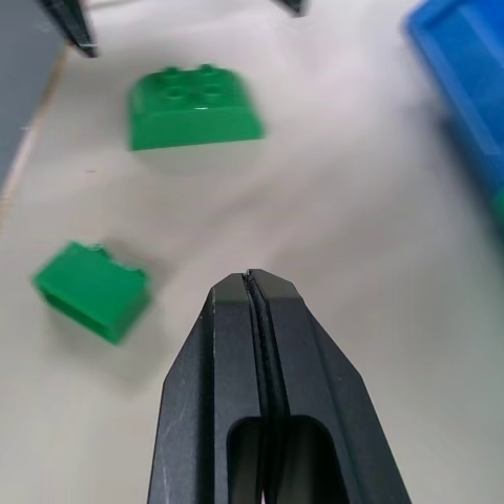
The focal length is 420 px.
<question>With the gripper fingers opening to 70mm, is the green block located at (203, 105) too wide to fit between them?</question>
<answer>no</answer>
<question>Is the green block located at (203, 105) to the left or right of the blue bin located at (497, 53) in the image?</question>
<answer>left</answer>
